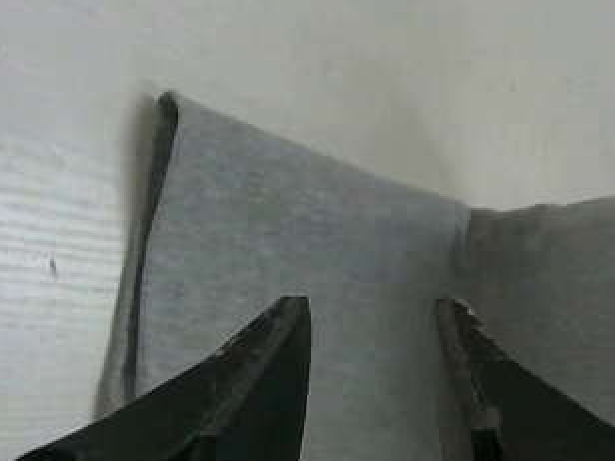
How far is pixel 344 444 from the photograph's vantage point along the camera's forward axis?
316 mm

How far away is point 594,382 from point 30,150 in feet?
0.665

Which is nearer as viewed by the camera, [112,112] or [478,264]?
[112,112]

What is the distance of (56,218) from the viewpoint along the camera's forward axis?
254mm

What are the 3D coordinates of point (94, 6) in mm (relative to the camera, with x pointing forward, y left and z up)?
(273, 71, 76)

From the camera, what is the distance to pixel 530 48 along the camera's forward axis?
1.594ft

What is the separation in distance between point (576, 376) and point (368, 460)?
0.317 ft

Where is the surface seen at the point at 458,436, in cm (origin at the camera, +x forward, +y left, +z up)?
(10.6, -2.1, -2.8)

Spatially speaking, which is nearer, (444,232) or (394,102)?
(444,232)

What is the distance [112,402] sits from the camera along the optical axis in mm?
257

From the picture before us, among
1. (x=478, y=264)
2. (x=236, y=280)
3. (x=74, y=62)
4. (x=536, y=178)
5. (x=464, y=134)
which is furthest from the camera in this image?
(x=536, y=178)

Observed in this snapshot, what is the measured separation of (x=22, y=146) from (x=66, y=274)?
0.042m

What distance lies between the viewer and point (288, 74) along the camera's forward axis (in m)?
0.332

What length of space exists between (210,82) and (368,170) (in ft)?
0.299

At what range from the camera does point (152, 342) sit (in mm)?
269

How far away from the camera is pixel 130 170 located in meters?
0.274

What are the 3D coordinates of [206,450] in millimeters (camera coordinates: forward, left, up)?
(82, 10, -23)

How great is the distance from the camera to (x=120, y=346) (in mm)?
262

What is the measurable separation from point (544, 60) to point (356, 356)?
10.75 inches

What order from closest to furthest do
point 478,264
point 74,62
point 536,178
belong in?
point 74,62 → point 478,264 → point 536,178

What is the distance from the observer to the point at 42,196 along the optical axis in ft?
0.825

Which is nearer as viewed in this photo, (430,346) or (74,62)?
(74,62)

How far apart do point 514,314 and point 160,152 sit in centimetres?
15.4
